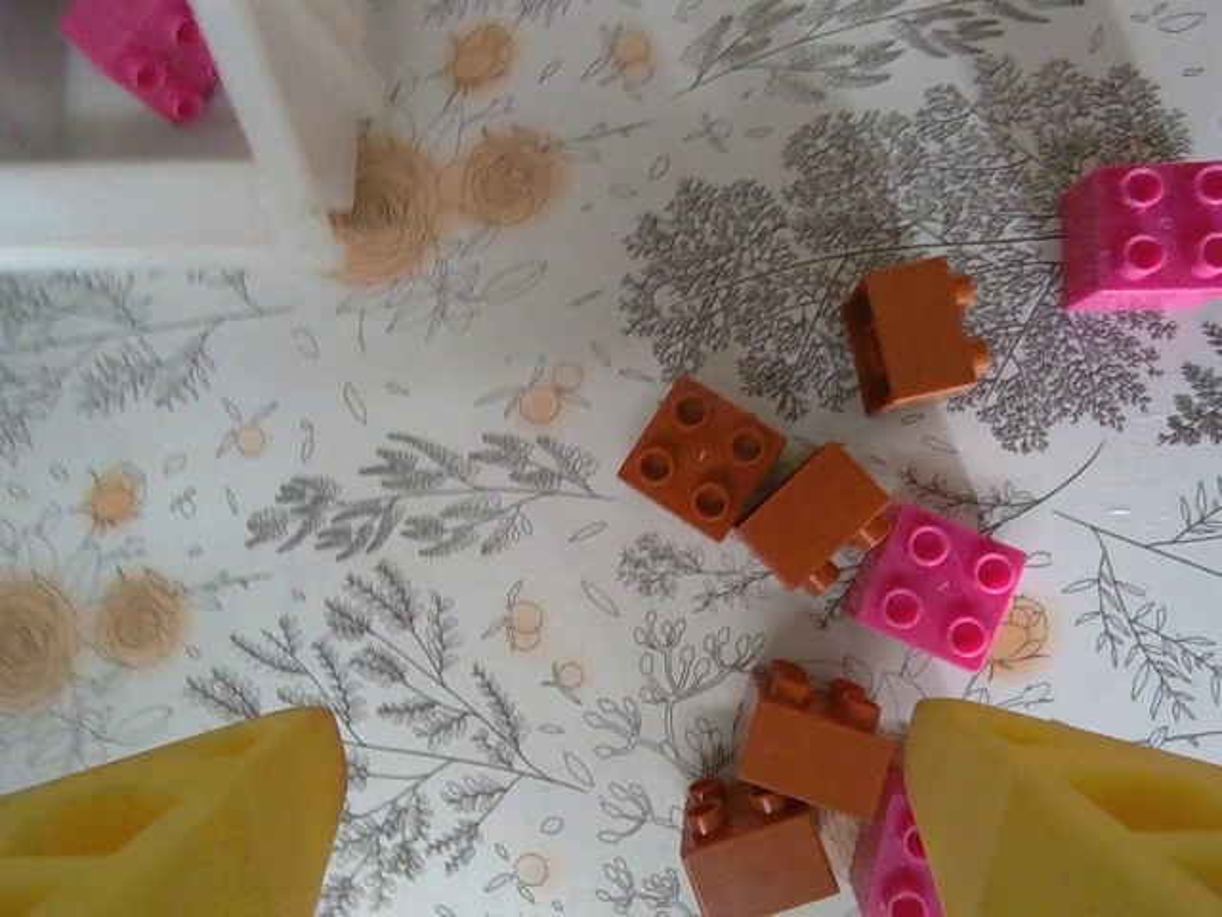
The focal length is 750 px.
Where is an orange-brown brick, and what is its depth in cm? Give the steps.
Pixel: (701, 457)
Endpoints: (650, 424), (754, 492)
Apparent size = √((754 - 650)² + (492 - 424)²) = 124 px
Physical size ≈ 3.1 cm
Depth = focal length · physical size / apparent size = 750 · 3.1 / 124 = 18.8 cm
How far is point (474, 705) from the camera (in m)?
0.210
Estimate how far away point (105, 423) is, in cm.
23.0
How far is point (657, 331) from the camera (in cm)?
21.0
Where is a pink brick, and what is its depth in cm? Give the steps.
Pixel: (936, 591)
Endpoints: (910, 644), (961, 526)
Apparent size = √((961 - 910)² + (644 - 526)²) = 129 px
Physical size ≈ 3.1 cm
Depth = focal length · physical size / apparent size = 750 · 3.1 / 129 = 18.0 cm
